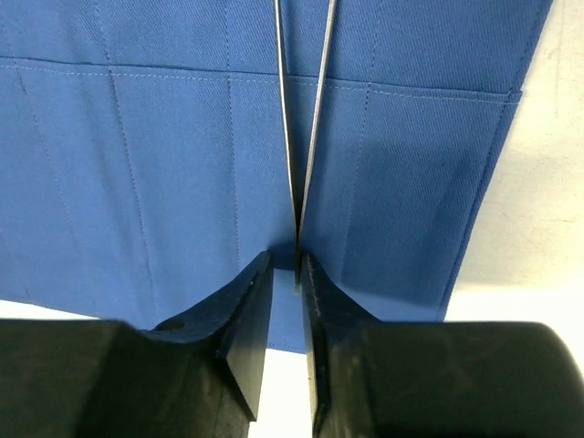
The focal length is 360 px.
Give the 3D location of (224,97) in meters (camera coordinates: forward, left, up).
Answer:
(0.118, 0.024, 0.040)

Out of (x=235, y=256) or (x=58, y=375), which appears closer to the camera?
(x=58, y=375)

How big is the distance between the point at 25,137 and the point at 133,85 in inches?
2.24

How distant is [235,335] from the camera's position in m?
0.070

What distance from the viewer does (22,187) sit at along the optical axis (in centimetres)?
15.4

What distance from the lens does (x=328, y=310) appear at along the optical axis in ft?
0.281

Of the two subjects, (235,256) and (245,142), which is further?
(235,256)

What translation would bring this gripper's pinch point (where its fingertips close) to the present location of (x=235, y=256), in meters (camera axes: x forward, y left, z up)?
(0.004, 0.022, 0.002)

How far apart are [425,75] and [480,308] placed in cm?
9.9

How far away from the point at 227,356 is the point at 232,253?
0.094 meters

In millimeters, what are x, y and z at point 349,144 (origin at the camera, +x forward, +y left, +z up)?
(119, -17, 24)

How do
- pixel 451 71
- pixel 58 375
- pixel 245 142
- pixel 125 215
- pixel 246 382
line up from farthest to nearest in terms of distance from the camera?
pixel 125 215
pixel 245 142
pixel 451 71
pixel 246 382
pixel 58 375

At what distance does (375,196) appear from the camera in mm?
128

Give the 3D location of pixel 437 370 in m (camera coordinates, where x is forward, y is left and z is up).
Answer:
(0.031, -0.012, -0.013)

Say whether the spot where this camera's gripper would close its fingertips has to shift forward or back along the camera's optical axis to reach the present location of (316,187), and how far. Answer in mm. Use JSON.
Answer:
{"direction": "back", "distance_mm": 19}

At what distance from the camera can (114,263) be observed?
0.168 meters

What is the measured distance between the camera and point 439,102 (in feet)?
0.355

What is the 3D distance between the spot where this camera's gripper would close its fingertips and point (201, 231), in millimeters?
38

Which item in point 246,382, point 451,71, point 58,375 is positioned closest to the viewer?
point 58,375

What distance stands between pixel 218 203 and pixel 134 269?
0.202 feet

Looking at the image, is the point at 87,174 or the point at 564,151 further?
the point at 87,174

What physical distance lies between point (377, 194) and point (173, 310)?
117 mm

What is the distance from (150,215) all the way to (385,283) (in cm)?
10.2

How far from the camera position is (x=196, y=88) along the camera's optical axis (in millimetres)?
118

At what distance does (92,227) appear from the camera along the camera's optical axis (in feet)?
0.521

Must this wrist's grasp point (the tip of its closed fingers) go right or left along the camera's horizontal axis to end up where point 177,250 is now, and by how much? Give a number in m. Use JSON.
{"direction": "left", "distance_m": 0.048}

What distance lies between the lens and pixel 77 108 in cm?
12.9
